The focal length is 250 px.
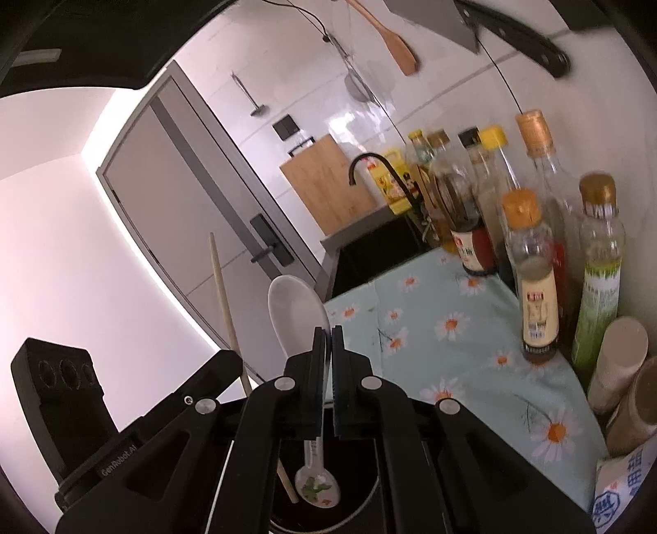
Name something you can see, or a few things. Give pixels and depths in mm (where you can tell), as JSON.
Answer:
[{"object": "white ceramic spoon", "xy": [294, 313], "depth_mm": 146}, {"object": "chopstick", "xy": [222, 292]}]

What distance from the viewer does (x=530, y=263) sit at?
171 mm

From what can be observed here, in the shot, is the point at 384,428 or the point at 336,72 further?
the point at 336,72

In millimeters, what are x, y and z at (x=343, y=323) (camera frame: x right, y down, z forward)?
(37, 113, 558)

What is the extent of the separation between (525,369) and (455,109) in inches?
16.01

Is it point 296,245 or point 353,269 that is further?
point 296,245

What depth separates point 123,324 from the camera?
1050 mm

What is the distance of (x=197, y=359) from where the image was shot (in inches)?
55.17

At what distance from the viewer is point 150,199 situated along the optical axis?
112.7 centimetres

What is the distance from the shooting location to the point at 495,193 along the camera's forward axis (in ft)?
0.869

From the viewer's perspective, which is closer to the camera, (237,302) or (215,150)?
(215,150)

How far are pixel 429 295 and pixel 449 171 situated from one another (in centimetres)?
23.2

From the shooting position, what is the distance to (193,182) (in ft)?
3.527

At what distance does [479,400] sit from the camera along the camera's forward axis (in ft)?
0.746

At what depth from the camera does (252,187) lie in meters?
1.058

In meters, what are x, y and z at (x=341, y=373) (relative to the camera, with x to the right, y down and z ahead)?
(0.005, 0.037, 0.088)

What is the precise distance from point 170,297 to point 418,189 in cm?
152.2

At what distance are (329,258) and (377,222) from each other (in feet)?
0.790
